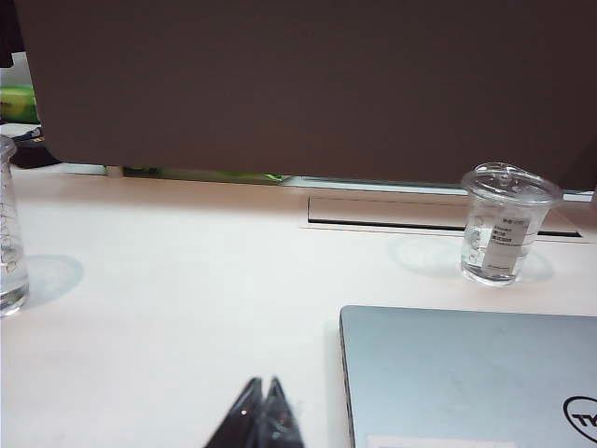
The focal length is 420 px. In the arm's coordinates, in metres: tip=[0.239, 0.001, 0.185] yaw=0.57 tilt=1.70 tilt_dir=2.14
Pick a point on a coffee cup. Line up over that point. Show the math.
Coffee cup: at (504, 235)
Spot straight below the gripper: below the image
Error right in the image ≈ 0.208 m
Error up in the image ≈ 0.316 m
Image right, in the arm's axes = (cos(yaw), sin(yaw)) = (cos(0.57), sin(0.57)) = (0.842, 0.540)
Image up, in the arm's axes = (-sin(yaw), cos(yaw)) = (-0.540, 0.842)
Move = error right × image right + error up × image up = 0.208 × (0.842, 0.540) + 0.316 × (-0.540, 0.842) = (0.004, 0.378) m
New position = tip + move = (0.239, 0.001) + (0.004, 0.378) = (0.243, 0.379) m
Distance to move = √(0.004² + 0.378²) = 0.378 m
Lined up already (within 0.02 m)? 0.378 ≥ 0.02, so no
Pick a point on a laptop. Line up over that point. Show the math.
Laptop: at (467, 373)
Spot straight below the gripper: below the image
Error right in the image ≈ 0.131 m
Error up in the image ≈ 0.173 m
Image right, in the arm's axes = (cos(yaw), sin(yaw)) = (cos(0.57), sin(0.57)) = (0.842, 0.540)
Image up, in the arm's axes = (-sin(yaw), cos(yaw)) = (-0.540, 0.842)
Move = error right × image right + error up × image up = 0.131 × (0.842, 0.540) + 0.173 × (-0.540, 0.842) = (0.017, 0.216) m
New position = tip + move = (0.239, 0.001) + (0.017, 0.216) = (0.256, 0.217) m
Distance to move = √(0.017² + 0.216²) = 0.217 m
Lined up already (within 0.02 m)? 0.217 ≥ 0.02, so no
